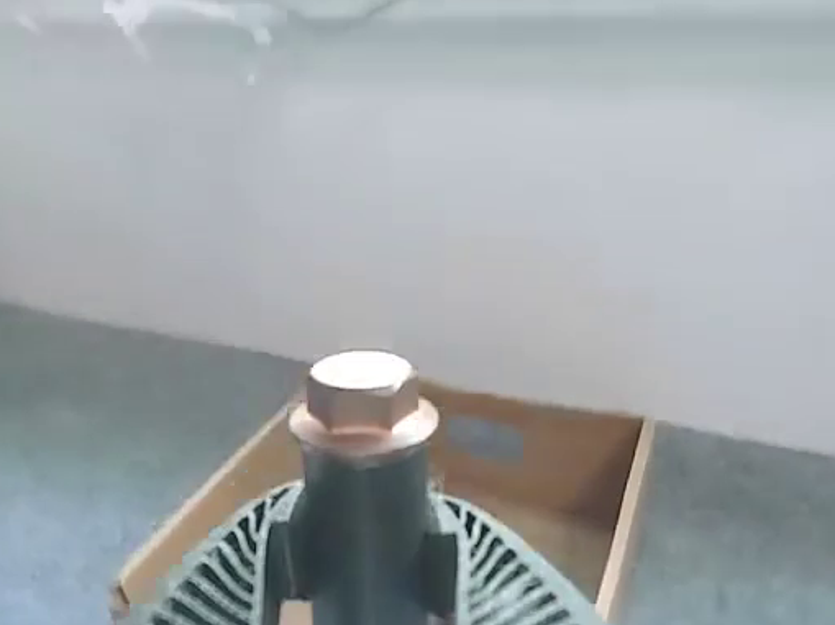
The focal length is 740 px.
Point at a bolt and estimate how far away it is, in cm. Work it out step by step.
Pixel: (363, 397)
Edge pixels: (305, 392), (417, 392)
Apparent size = 417 - 305 = 112 px
Physical size ~ 1.7 cm
Depth = focal length * physical size / apparent size = 740 * 1.7 / 112 = 11.2 cm
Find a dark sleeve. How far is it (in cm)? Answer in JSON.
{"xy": [360, 558], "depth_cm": 11.0}
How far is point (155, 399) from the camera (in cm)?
55.1
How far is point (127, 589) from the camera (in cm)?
28.0
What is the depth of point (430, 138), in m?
0.47
